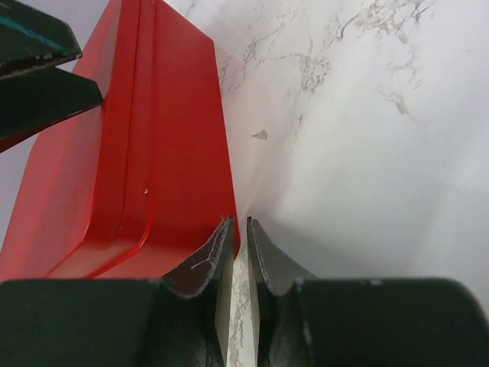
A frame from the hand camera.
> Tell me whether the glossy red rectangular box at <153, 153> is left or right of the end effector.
Left
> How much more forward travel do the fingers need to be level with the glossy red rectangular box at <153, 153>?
About 23 mm
